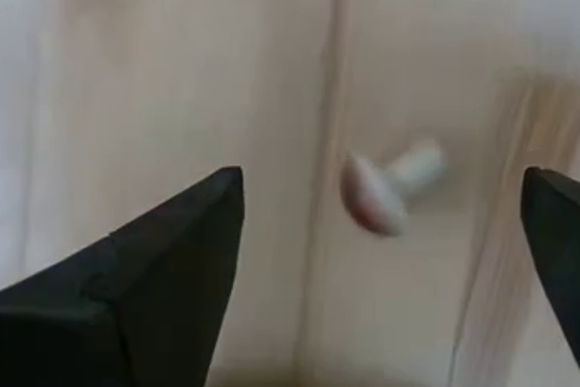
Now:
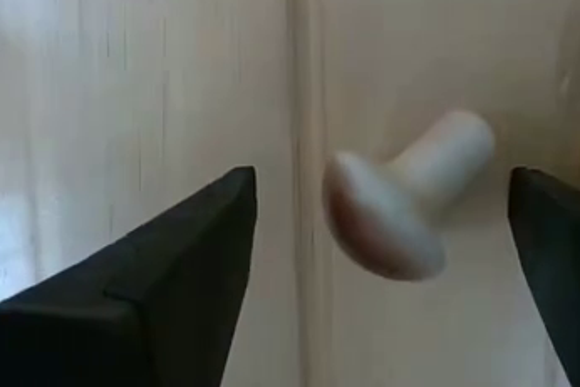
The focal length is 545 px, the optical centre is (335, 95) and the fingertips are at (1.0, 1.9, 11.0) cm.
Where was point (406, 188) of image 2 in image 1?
[394, 185]
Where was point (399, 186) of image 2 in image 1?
[390, 183]
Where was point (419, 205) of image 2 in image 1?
[400, 197]
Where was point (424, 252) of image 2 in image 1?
[402, 221]
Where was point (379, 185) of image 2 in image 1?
[378, 180]
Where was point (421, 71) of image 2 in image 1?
[408, 111]
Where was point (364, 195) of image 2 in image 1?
[369, 186]
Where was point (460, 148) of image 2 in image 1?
[427, 164]
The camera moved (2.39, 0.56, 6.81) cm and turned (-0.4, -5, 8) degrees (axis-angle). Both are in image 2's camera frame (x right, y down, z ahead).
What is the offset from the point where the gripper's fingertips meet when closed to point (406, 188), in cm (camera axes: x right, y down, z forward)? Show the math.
Match in image 1: (394, 185)
Lens distortion: small
With the camera's turn undone = (394, 185) rotated by (0.4, 5, -8) degrees = (454, 170)
Shift in x = 454 − 406 = 48 px
Pixels from centre = 454 − 335 = 119 px
Depth = (focal length × move right − pixels from centre × move ahead) / shift = (545 × 2.39 − 119 × 6.81) / 48 = (1302.55 − 810.39) / 48 = 492.16 / 48 = 10.3 cm
Right of the camera = (x − centre x) × depth / focal length = (406 − 335) × 10.3 / 545 = 1.3 cm
Down from the camera = (y − centre y) × depth / focal length = (188 − 95) × 10.3 / 545 = 1.8 cm
From the fingertips = (right, down, depth) − fingertips = (1.3, 1.8, 10.3) − (1.0, 1.9, 11.0) = (0.3, -0.1, -0.7) cm
If I closed now, would that point be between the fingertips? yes
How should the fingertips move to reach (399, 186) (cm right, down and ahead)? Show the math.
Match in image 1: (390, 183)
Lens distortion: small
With the camera's turn undone = (390, 183) rotated by (0.4, 5, -8) degrees = (450, 168)
Shift in x = 450 − 399 = 51 px
Pixels from centre = 450 − 335 = 115 px
Depth = (focal length × move right − pixels from centre × move ahead) / shift = (545 × 2.39 − 115 × 6.81) / 51 = (1302.55 − 783.15) / 51 = 519.4 / 51 = 10.2 cm
Right of the camera = (x − centre x) × depth / focal length = (399 − 335) × 10.2 / 545 = 1.2 cm
Down from the camera = (y − centre y) × depth / focal length = (186 − 95) × 10.2 / 545 = 1.7 cm
From the fingertips = (right, down, depth) − fingertips = (1.2, 1.7, 10.2) − (1.0, 1.9, 11.0) = (0.2, -0.2, -0.8) cm
If I closed now, would that point be between the fingertips? yes
